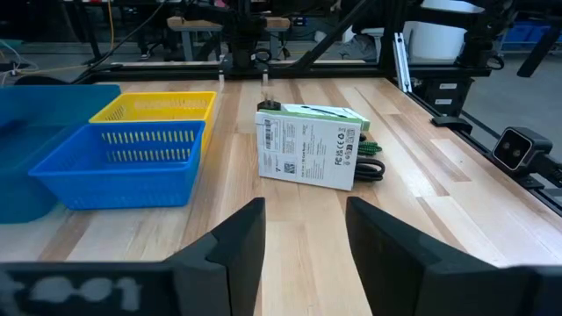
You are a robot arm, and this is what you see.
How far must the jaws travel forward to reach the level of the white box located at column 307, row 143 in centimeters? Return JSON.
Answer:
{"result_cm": 21.5}
